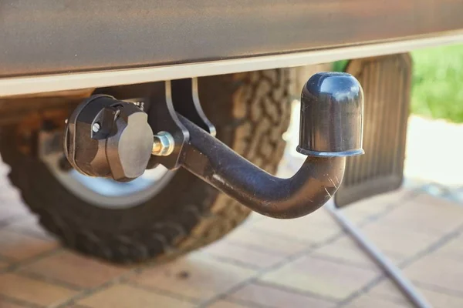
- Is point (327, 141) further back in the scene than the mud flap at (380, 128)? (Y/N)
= N
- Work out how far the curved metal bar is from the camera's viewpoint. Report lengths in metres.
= 1.072
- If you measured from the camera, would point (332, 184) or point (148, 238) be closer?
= point (332, 184)
